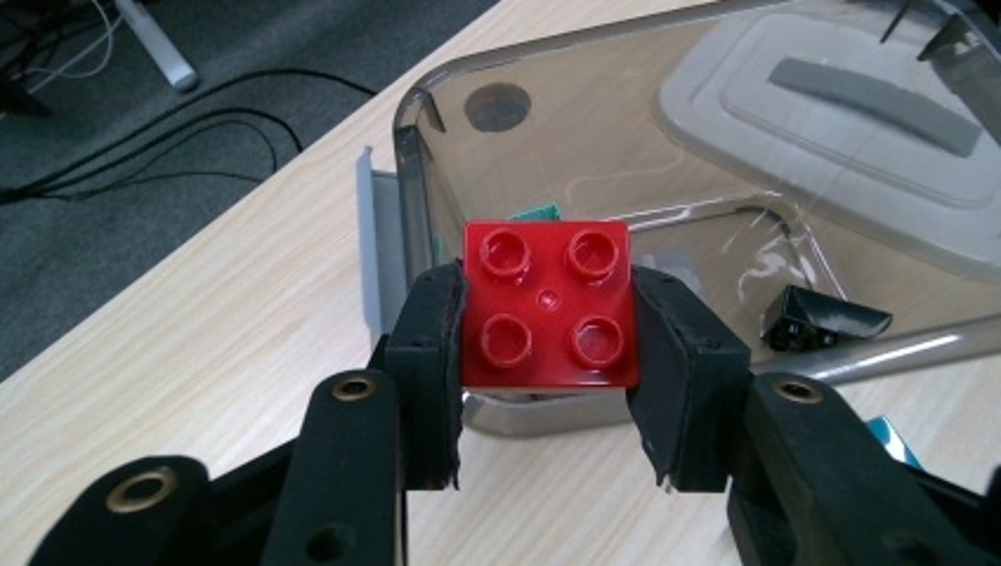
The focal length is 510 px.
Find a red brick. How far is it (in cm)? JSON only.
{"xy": [546, 310], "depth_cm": 9.6}
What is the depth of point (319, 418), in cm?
6.5
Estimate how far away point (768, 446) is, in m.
0.063
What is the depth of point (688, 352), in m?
0.075
